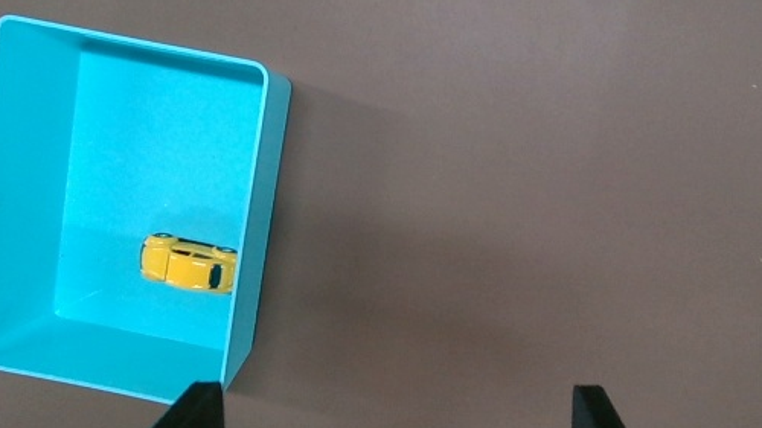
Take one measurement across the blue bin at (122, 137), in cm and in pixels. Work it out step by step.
True size ≈ 33.9 cm
Edges: (93, 388), (145, 41)
Apparent size = sqrt((145 - 93)^2 + (388 - 41)^2) = 351 px
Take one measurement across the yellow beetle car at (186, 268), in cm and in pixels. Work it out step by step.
True size ≈ 4.9 cm
Edges: (182, 289), (193, 241)
Apparent size = sqrt((193 - 182)^2 + (289 - 241)^2) = 49 px
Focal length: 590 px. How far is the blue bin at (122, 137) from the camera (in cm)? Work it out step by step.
Depth = focal length * true size / apparent size = 590 * 33.9 / 351 = 57.0 cm
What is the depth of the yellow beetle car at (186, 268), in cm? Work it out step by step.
Depth = focal length * true size / apparent size = 590 * 4.9 / 49 = 59.0 cm
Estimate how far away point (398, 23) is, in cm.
58.7
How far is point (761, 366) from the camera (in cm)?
61.0
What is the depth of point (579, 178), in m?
0.60
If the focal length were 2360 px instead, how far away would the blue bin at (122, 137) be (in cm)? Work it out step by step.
Depth = focal length * true size / apparent size = 2360 * 33.9 / 351 = 227.9 cm
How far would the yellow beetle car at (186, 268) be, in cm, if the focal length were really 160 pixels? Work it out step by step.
Depth = focal length * true size / apparent size = 160 * 4.9 / 49 = 16.0 cm
